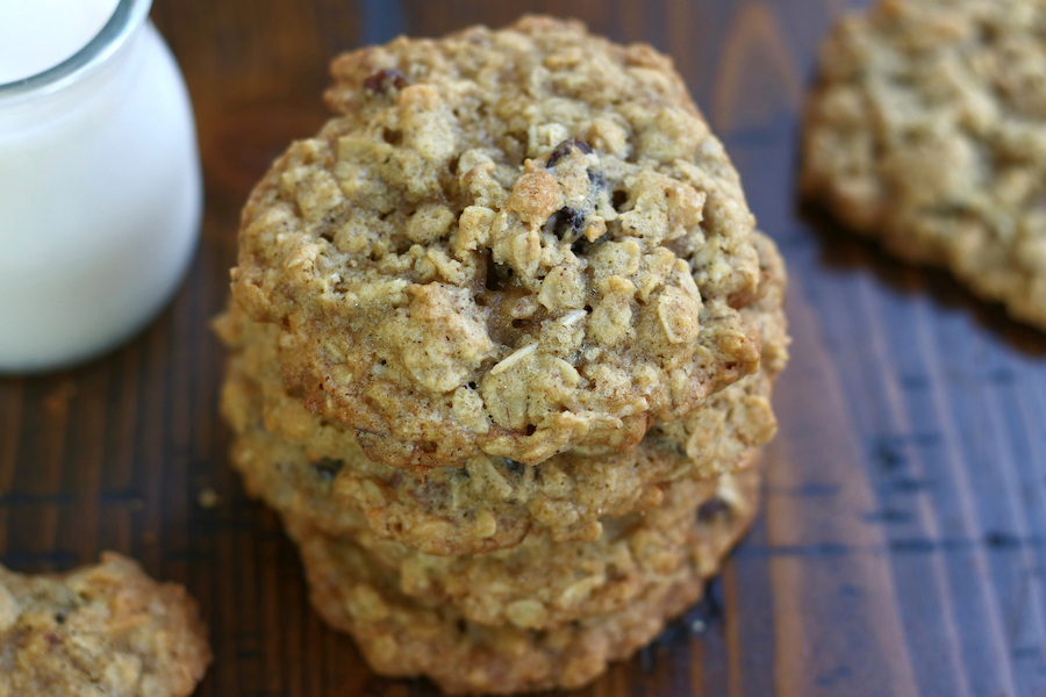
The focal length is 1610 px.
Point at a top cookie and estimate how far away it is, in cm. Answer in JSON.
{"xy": [502, 250], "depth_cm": 23.4}
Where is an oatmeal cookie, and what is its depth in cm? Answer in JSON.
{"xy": [487, 482], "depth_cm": 24.4}
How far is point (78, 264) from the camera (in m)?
0.273
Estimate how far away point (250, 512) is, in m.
0.297
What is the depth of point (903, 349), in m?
0.320
